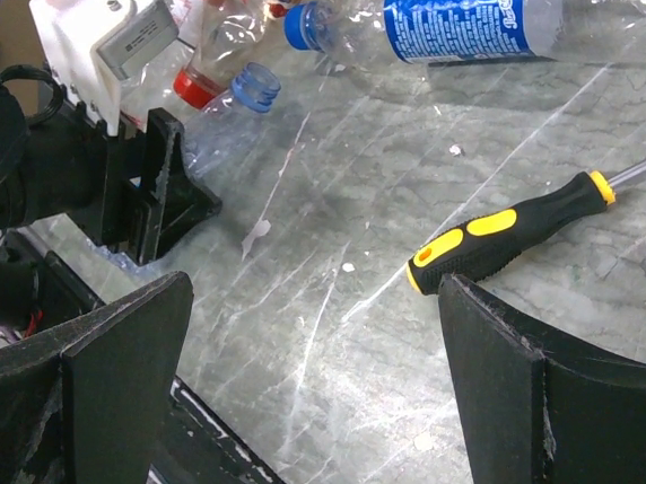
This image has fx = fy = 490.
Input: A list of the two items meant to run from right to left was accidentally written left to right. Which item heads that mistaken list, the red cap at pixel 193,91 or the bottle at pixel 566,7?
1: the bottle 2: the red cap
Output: 2
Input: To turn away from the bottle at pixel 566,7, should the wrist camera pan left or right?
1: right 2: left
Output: 2
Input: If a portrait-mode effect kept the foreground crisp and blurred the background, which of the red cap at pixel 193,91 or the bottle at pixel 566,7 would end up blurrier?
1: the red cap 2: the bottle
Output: 1
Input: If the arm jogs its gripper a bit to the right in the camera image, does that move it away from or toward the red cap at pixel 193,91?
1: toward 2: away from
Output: 2
